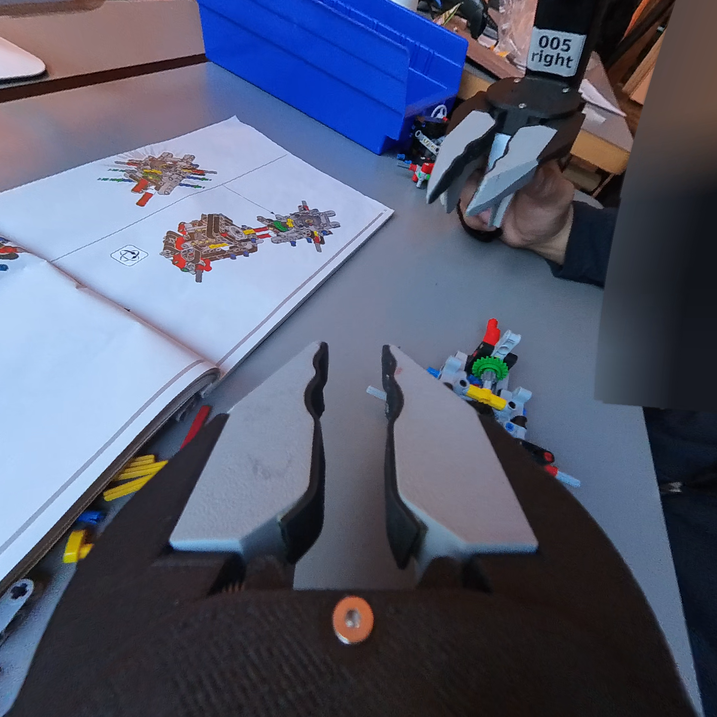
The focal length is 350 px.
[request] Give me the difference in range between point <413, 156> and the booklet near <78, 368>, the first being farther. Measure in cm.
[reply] 29.2
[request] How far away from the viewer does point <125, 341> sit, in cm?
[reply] 17.3
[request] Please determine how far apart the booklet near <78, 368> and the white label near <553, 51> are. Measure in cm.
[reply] 38.7
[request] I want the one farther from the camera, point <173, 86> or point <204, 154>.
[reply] point <173, 86>
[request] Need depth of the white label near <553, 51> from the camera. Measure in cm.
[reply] 28.2
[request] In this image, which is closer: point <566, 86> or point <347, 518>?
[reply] point <347, 518>
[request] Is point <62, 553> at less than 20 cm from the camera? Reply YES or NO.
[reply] YES
